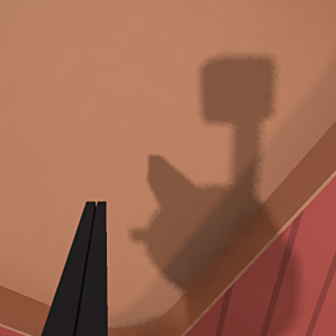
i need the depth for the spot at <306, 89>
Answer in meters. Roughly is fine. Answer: 0.20 m
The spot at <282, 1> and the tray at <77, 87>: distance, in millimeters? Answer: 112 mm
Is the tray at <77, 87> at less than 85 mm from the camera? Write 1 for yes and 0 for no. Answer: 0
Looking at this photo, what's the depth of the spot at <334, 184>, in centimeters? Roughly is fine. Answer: 24 cm
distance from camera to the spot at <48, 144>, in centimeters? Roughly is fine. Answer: 21 cm
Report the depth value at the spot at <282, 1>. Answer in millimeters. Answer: 179 mm
